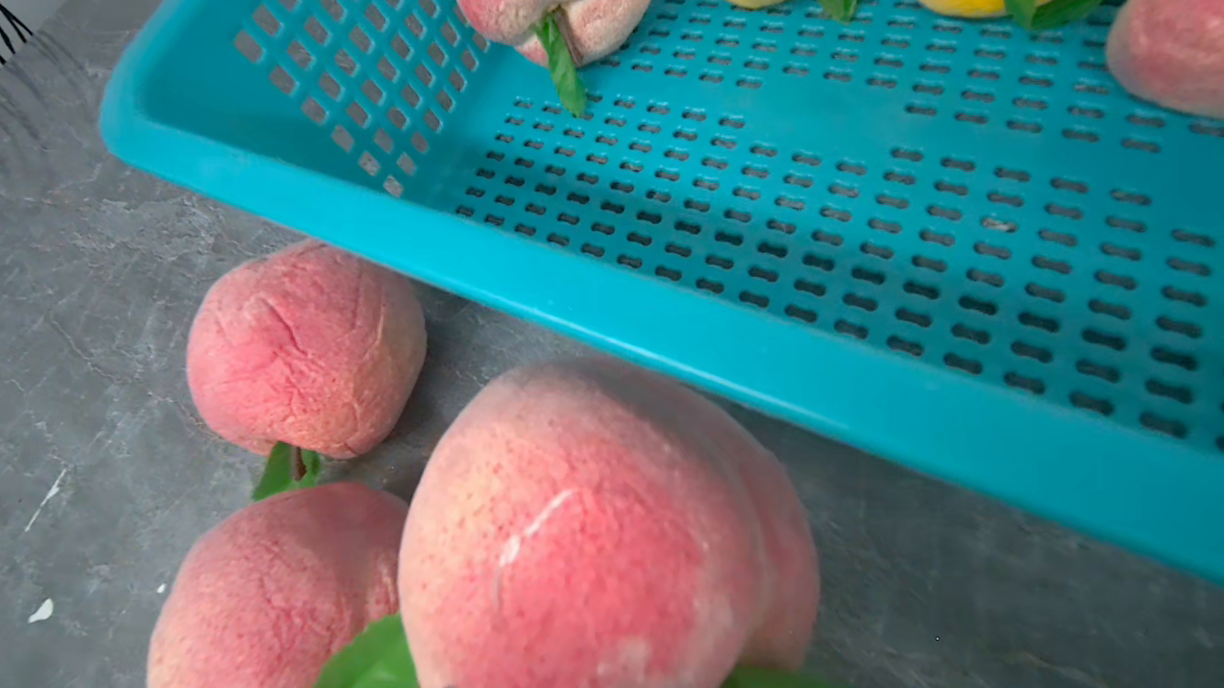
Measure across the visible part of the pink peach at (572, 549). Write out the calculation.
True size ≈ 6.8 cm
Endpoints: (416, 492), (810, 637)
Size in the image = √((810 − 416)² + (637 − 492)²) = 420 px
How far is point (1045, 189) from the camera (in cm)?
18.9
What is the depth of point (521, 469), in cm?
9.5
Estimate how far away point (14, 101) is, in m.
0.42
